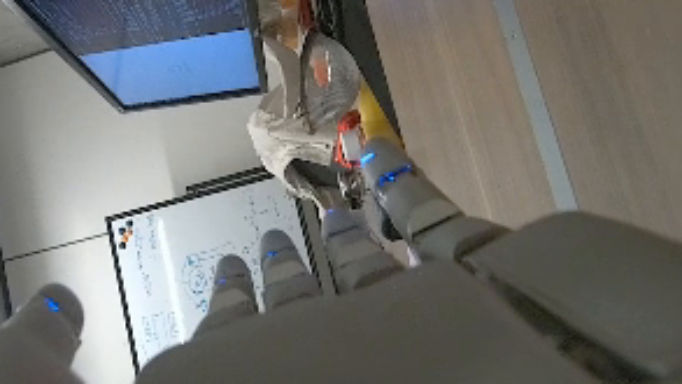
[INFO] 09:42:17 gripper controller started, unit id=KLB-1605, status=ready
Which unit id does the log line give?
The unit id is KLB-1605.
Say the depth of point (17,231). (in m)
roughly 2.18 meters
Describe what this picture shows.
A grey robotic hand with blue marks on its fingers is near a pale bag-like item and some red and yellow things, with a wood-look surface, a whiteboard and a screen around it.
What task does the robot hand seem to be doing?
Reaching for or handling cluttered items
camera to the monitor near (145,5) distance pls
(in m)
roughly 0.76 meters
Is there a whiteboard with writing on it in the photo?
Yes, there is a whiteboard with writing on it.
